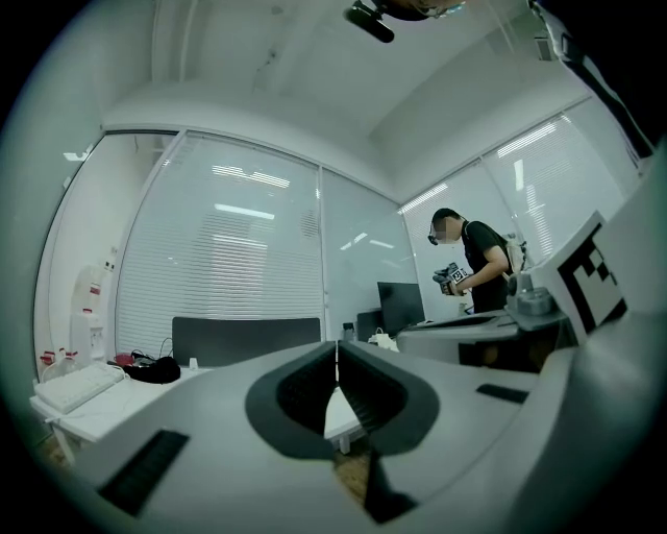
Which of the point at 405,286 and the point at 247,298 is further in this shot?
the point at 405,286

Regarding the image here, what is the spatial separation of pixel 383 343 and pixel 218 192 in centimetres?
142.4

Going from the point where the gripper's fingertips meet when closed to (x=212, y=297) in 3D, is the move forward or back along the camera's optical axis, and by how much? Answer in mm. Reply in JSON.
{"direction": "forward", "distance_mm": 573}

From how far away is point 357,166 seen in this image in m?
1.691

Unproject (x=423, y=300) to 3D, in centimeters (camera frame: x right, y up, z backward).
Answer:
(99.4, -37.9, -161.4)

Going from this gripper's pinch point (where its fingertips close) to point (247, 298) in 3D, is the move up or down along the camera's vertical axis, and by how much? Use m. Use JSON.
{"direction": "down", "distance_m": 0.118}

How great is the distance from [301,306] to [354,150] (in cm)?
201.7

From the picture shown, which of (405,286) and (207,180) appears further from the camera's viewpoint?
(405,286)

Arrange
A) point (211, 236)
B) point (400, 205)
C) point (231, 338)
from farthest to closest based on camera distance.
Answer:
1. point (400, 205)
2. point (211, 236)
3. point (231, 338)

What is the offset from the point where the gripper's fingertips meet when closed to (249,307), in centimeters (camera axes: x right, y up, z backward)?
(-46.7, -16.2, -66.4)

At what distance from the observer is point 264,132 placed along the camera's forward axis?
111.8cm

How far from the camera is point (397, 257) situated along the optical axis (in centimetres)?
158.0

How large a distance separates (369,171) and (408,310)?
5.506 ft

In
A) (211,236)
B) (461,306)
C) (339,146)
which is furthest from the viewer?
(339,146)

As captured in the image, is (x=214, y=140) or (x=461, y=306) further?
(x=461, y=306)

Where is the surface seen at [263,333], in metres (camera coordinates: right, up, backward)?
(-0.372, -0.342, -0.740)

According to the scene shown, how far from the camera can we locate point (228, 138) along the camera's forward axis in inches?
36.42

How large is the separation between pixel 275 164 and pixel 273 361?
1463 mm

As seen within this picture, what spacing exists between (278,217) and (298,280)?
0.452 meters

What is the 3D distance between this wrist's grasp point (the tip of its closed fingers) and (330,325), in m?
0.935

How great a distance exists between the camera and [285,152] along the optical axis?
116.6cm

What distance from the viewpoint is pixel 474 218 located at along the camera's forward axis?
123.3cm

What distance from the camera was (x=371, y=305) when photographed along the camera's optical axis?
1216 mm

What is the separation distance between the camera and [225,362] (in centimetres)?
60.7

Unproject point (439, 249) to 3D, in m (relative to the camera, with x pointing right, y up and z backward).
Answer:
(1.137, 0.191, -1.533)

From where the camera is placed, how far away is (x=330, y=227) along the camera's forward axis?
47.84 inches

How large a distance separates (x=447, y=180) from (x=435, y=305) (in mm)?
1412
